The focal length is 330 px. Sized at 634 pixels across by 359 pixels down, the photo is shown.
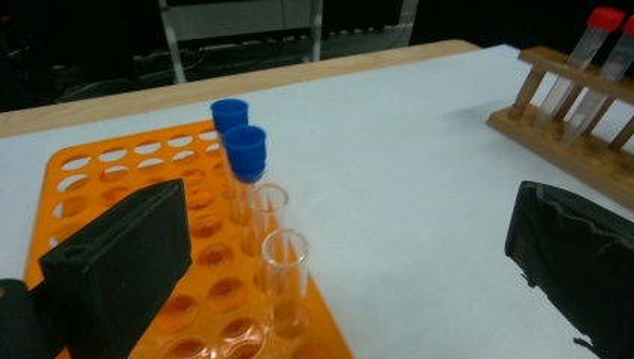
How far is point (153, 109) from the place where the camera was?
38.8 centimetres

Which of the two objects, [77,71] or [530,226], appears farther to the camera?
[77,71]

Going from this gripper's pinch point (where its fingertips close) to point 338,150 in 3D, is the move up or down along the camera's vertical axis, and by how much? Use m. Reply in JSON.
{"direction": "up", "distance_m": 0.037}

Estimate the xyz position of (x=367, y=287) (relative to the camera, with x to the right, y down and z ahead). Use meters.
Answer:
(0.033, 0.070, 0.211)

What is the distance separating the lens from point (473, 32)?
46.28 inches

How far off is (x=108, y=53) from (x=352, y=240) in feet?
5.451

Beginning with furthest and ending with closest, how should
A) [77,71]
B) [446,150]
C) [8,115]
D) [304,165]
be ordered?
1. [77,71]
2. [8,115]
3. [446,150]
4. [304,165]

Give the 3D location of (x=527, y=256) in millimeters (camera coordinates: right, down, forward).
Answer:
(50, 18, 78)

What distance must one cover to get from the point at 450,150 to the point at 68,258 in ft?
1.093

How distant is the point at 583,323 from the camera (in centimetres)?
6.5

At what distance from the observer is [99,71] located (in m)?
1.548

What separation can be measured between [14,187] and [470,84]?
516 mm

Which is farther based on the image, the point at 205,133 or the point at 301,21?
the point at 301,21

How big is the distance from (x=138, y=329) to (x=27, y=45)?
1880 mm

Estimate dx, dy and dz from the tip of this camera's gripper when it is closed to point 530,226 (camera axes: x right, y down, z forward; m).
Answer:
(0.040, 0.003, -0.038)

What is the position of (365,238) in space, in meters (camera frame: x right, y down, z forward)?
(0.036, 0.043, 0.241)

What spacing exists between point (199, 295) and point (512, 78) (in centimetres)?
51.0

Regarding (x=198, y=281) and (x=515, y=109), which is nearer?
(x=198, y=281)

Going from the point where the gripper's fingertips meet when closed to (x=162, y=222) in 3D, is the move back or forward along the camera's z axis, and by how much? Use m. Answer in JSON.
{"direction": "back", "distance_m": 0.039}

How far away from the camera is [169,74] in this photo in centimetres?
179.4

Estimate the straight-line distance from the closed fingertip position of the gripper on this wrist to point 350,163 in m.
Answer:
0.196

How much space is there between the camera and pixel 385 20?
2.453m

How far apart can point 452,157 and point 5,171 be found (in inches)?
15.78

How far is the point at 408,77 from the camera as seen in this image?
457mm

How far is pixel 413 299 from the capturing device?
0.207 meters

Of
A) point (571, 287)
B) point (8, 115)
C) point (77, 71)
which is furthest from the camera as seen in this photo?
point (77, 71)

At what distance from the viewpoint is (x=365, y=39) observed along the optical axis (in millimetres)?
2355
